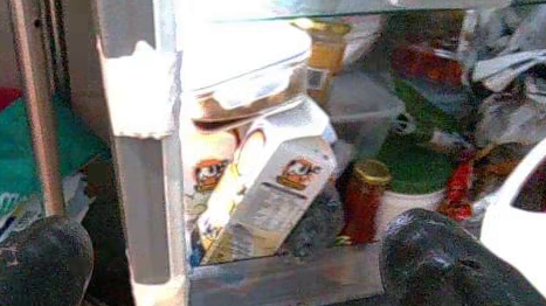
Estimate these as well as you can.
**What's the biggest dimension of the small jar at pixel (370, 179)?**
About 9.7 centimetres.

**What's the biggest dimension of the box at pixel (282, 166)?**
About 18.1 centimetres.

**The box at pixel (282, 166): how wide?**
About 9.2 centimetres.

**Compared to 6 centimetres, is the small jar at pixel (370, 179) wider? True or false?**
False.

